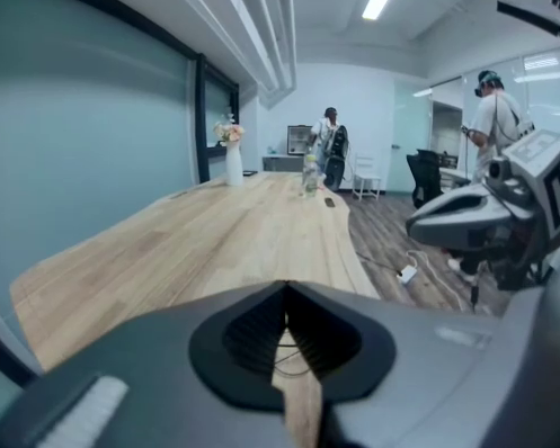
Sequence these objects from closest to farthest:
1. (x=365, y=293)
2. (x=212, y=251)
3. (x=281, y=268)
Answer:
1. (x=365, y=293)
2. (x=281, y=268)
3. (x=212, y=251)

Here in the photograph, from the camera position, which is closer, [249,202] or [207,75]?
[249,202]

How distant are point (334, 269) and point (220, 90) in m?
2.136

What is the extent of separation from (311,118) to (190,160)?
245.2cm

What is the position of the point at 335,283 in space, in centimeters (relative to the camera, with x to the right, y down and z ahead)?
(8.9, 9.8, 26.9)

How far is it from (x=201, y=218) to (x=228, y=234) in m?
0.140

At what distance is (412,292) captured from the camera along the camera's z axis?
1.052 m

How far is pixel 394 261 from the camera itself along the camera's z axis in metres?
1.384

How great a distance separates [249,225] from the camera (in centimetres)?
45.5

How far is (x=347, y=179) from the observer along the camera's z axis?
3163 millimetres

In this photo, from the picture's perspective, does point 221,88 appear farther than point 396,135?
No

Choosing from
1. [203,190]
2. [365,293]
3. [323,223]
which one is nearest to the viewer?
[365,293]

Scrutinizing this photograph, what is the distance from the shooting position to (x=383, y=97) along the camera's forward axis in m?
2.405

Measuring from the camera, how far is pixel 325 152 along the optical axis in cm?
214.7

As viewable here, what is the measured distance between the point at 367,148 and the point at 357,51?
196.9cm

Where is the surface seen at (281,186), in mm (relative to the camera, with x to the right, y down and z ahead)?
(5, -191, 846)

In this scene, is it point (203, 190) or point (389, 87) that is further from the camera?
point (389, 87)

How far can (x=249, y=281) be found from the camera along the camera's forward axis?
10.77 inches

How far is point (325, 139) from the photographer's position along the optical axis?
7.045ft

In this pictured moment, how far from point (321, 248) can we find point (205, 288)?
23.5 centimetres

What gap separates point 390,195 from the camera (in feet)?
10.356

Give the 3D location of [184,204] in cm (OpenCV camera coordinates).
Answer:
(-36.8, -6.9, 60.6)

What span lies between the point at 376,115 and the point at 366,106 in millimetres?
267
